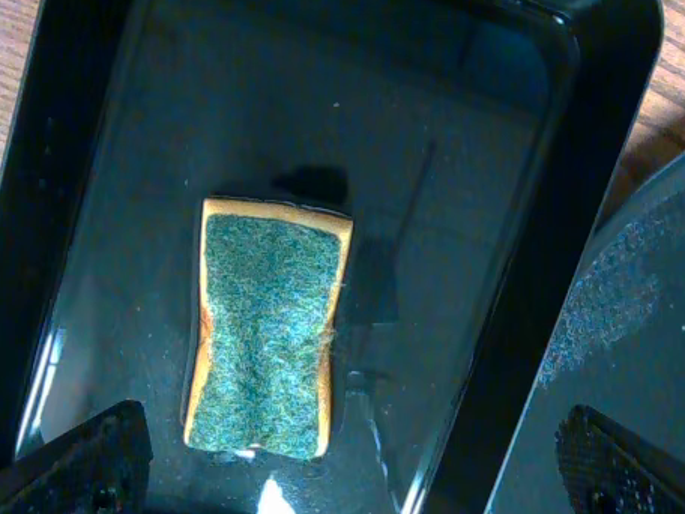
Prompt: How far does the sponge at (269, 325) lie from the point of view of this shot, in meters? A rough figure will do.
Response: ~0.17 m.

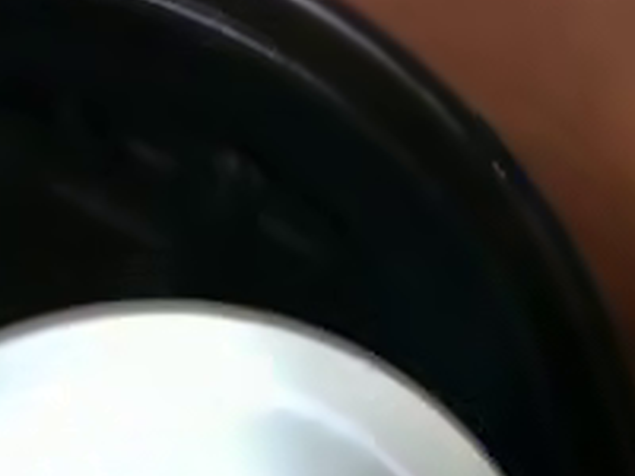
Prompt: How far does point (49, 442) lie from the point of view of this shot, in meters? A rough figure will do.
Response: ~0.26 m.

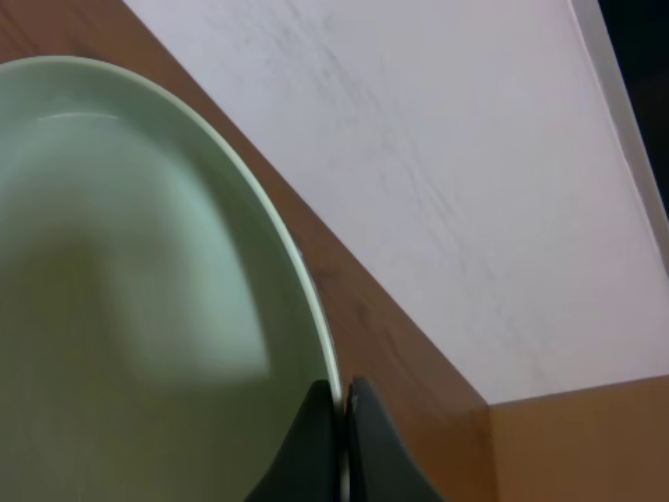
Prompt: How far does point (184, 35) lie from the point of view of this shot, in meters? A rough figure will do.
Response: ~0.47 m.

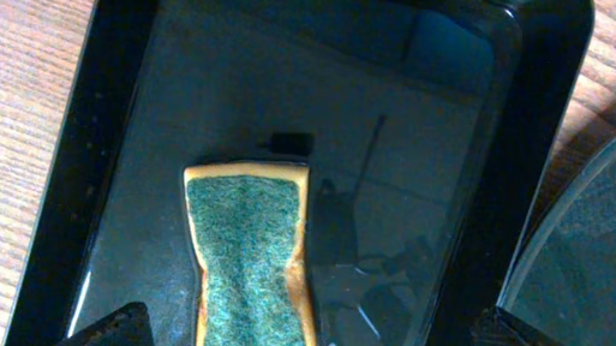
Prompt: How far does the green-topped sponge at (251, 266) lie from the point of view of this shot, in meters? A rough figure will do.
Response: ~0.16 m.

